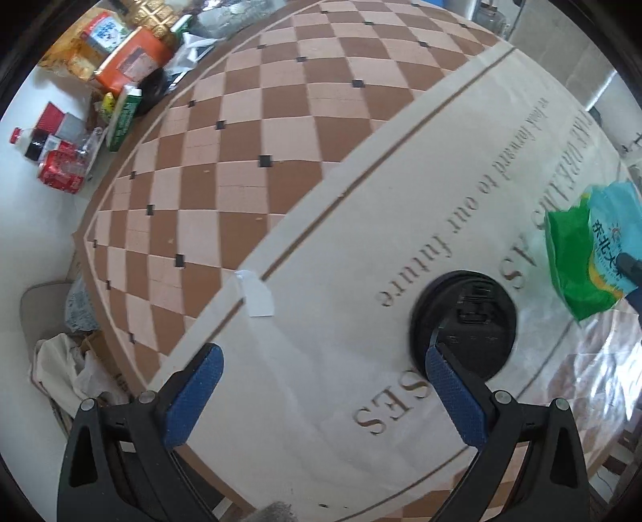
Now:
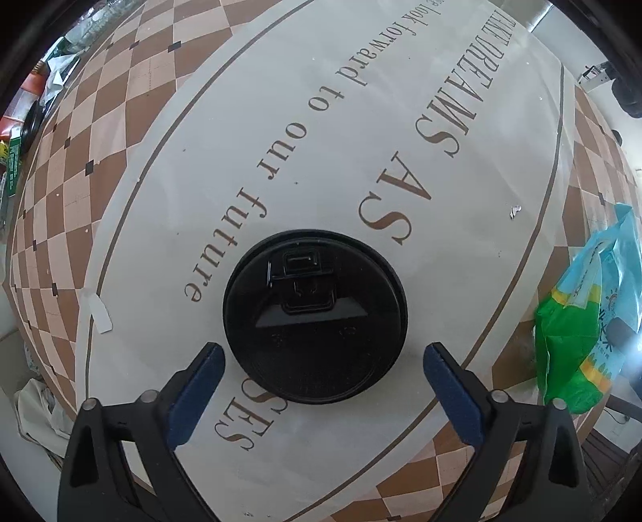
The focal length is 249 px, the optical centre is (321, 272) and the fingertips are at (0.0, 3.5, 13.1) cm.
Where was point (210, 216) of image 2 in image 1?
[409, 246]
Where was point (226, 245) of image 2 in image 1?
[420, 270]
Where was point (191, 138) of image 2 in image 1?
[394, 181]
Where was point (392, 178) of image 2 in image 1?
[518, 249]
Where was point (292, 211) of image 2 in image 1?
[467, 259]
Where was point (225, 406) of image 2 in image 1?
[375, 394]
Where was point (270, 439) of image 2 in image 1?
[400, 424]
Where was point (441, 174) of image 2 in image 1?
[543, 251]
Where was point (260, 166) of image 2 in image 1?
[448, 222]
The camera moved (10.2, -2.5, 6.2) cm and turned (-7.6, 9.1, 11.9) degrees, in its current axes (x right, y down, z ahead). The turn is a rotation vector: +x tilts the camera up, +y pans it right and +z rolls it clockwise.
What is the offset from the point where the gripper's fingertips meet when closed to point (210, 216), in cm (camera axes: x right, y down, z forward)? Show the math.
Same point in image 1: (409, 246)
Lens distortion: too large to triangulate
Estimated depth ~ 14.1 cm
Right of the camera ~ -6.9 cm
Down from the camera ~ -3.5 cm
From the fingertips = (right, down, depth) - fingertips = (-6.9, -3.5, 14.1) - (0.0, 3.5, 13.1) = (-6.9, -7.0, 1.0) cm
If I closed now, would that point be between the fingertips? no
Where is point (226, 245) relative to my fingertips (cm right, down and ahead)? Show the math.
Same point in image 1: (420, 270)
Lens distortion: too large to triangulate
Estimated depth ~ 14.2 cm
Right of the camera ~ -5.7 cm
Down from the camera ~ -1.6 cm
From the fingertips = (right, down, depth) - fingertips = (-5.7, -1.6, 14.2) - (0.0, 3.5, 13.1) = (-5.7, -5.1, 1.1) cm
If I closed now, would that point be between the fingertips? no
